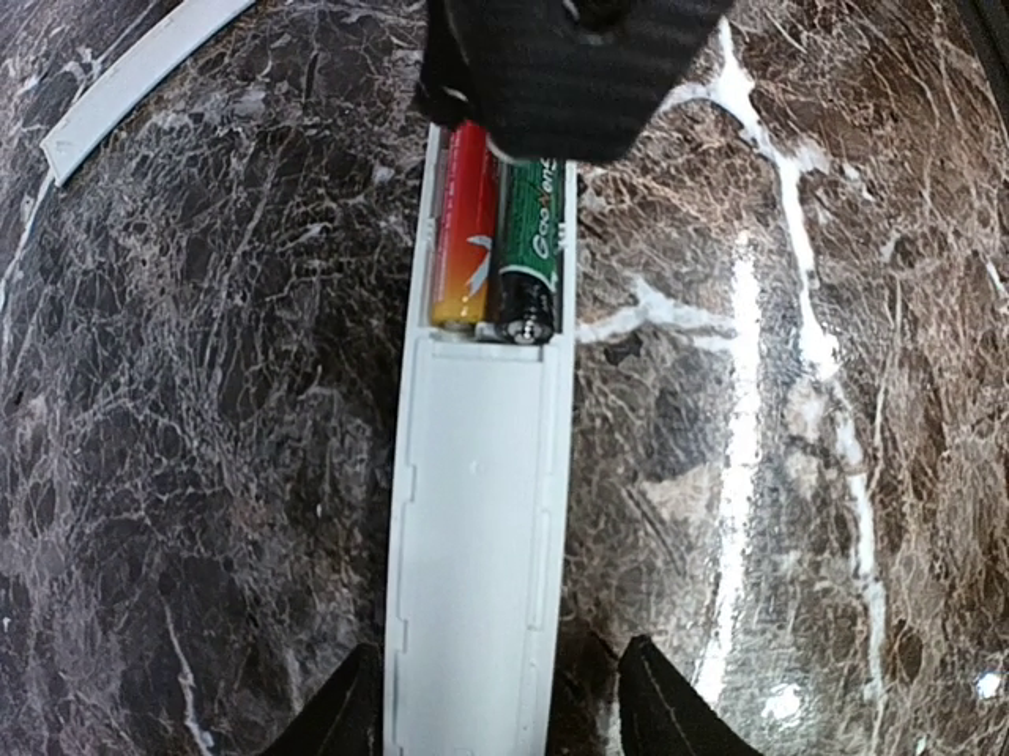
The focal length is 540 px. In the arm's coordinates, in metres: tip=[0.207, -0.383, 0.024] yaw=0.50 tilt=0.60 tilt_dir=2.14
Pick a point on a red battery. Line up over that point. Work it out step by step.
Red battery: pixel (467, 208)
Going straight down, the gripper lands at: (504, 666)
Offset right in the picture ≈ -0.005 m
Offset up in the picture ≈ 0.083 m
Picture right, in the arm's axes = (cos(yaw), sin(yaw)) = (cos(0.50), sin(0.50)) = (0.878, 0.479)
Picture up, in the arm's axes = (-sin(yaw), cos(yaw)) = (-0.479, 0.878)
Move = offset right * picture right + offset up * picture up = -0.005 * (0.878, 0.479) + 0.083 * (-0.479, 0.878) = (-0.044, 0.070) m
New position = tip + move = (0.207, -0.383) + (-0.044, 0.070) = (0.163, -0.313) m
Length of the move = sqrt((-0.044)^2 + 0.070^2) = 0.083 m
Lined up to begin with (within 0.02 m)? 0.083 >= 0.02, so no
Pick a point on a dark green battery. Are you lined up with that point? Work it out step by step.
Dark green battery: pixel (527, 274)
Going straight down, the gripper lands at: (504, 666)
Offset right in the picture ≈ 0.005 m
Offset up in the picture ≈ 0.070 m
Picture right, in the arm's axes = (cos(yaw), sin(yaw)) = (cos(0.50), sin(0.50)) = (0.878, 0.479)
Picture up, in the arm's axes = (-sin(yaw), cos(yaw)) = (-0.479, 0.878)
Move = offset right * picture right + offset up * picture up = 0.005 * (0.878, 0.479) + 0.070 * (-0.479, 0.878) = (-0.029, 0.064) m
New position = tip + move = (0.207, -0.383) + (-0.029, 0.064) = (0.178, -0.319) m
Length of the move = sqrt((-0.029)^2 + 0.064^2) = 0.070 m
Lined up (within 0.02 m)? 0.070 >= 0.02, so no
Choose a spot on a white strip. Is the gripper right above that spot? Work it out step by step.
White strip: pixel (194, 22)
Going straight down, the gripper lands at: (504, 666)
Offset right in the picture ≈ -0.099 m
Offset up in the picture ≈ 0.181 m
Picture right, in the arm's axes = (cos(yaw), sin(yaw)) = (cos(0.50), sin(0.50)) = (0.878, 0.479)
Picture up, in the arm's axes = (-sin(yaw), cos(yaw)) = (-0.479, 0.878)
Move = offset right * picture right + offset up * picture up = -0.099 * (0.878, 0.479) + 0.181 * (-0.479, 0.878) = (-0.174, 0.111) m
New position = tip + move = (0.207, -0.383) + (-0.174, 0.111) = (0.033, -0.272) m
Length of the move = sqrt((-0.174)^2 + 0.111^2) = 0.206 m
Lined up (within 0.02 m)? 0.206 >= 0.02, so no
